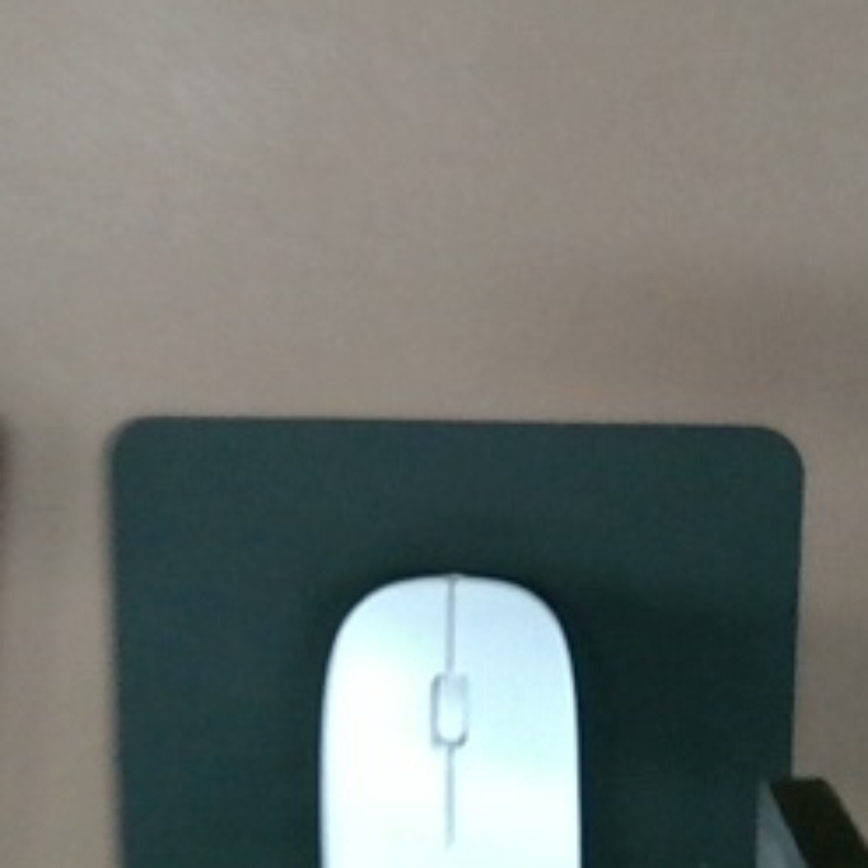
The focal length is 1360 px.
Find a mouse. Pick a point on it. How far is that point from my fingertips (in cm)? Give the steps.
Where the fingertips would meet: at (360, 850), depth ~ 16.4 cm
Mouse: at (453, 726), depth ~ 30.6 cm
Ahead = object depth - fingertip depth = 30.6 - 16.4 = 14.2 cm
Right of the fingertips ~ 1.2 cm
Down from the fingertips ~ 2.6 cm
Straight-line distance = sqrt(ahead**2 + right**2 + down**2) = sqrt(14.2**2 + 1.2**2 + 2.6**2) = 14.5 cm
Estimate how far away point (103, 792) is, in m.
0.335
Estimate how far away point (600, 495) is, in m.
0.317
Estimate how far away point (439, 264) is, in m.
0.315
